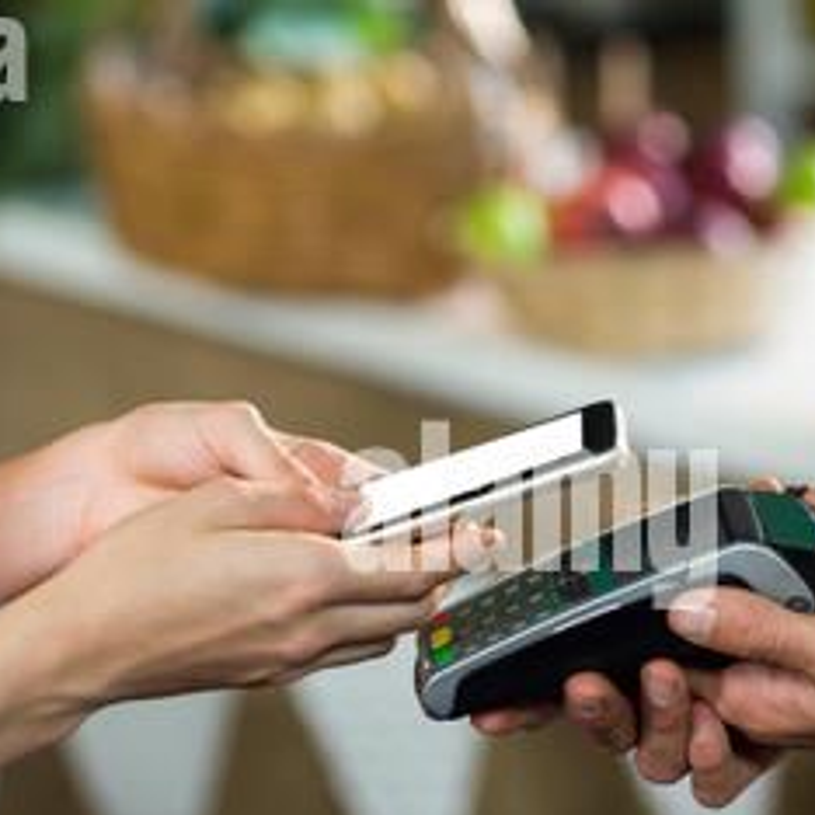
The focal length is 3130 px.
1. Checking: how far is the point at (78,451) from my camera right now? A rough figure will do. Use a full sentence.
From the lens, the point at (78,451) is about 1.32 meters away.
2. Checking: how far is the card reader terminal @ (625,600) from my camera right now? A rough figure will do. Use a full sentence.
From the lens, the card reader terminal @ (625,600) is about 1.23 meters away.
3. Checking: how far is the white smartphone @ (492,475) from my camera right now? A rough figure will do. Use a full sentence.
From the lens, the white smartphone @ (492,475) is about 1.17 meters away.
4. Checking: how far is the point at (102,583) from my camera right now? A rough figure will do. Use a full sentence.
From the lens, the point at (102,583) is about 1.15 meters away.
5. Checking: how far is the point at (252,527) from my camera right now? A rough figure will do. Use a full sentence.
From the lens, the point at (252,527) is about 1.17 meters away.
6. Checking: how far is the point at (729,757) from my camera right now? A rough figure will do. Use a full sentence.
From the lens, the point at (729,757) is about 1.30 meters away.
